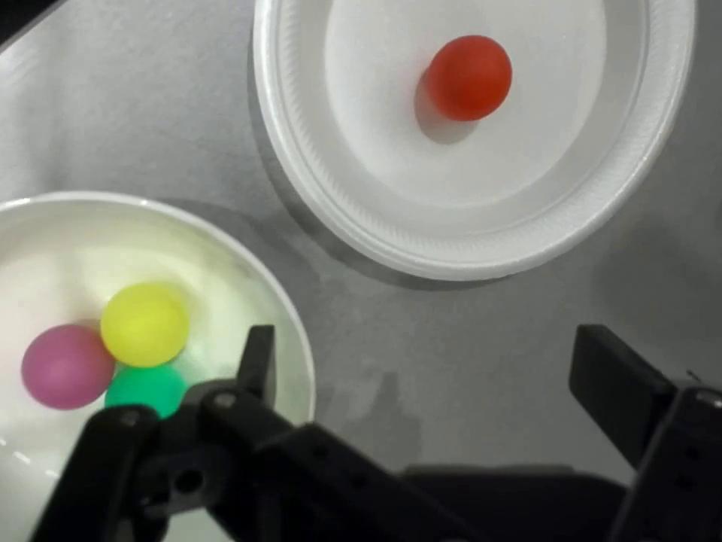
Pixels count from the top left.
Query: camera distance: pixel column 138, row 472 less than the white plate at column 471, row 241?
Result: Yes
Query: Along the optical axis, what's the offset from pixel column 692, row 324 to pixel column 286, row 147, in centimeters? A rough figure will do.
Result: -12 cm
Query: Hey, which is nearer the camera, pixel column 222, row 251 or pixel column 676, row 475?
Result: Pixel column 676, row 475
